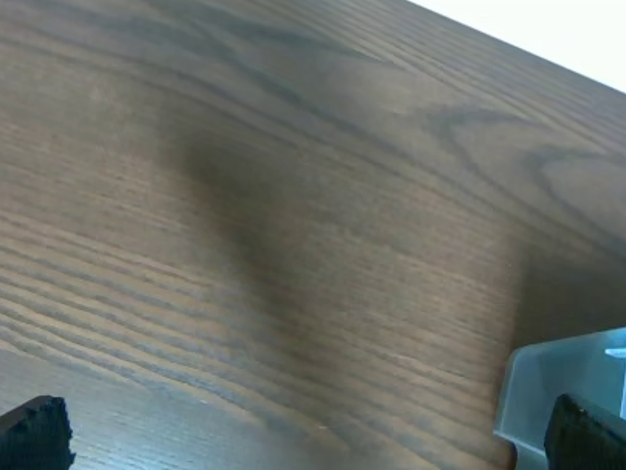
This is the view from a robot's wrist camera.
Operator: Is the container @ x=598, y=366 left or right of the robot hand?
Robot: right
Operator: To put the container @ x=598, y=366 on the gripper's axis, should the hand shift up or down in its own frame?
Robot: Down
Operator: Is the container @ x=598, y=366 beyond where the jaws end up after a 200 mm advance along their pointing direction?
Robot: No
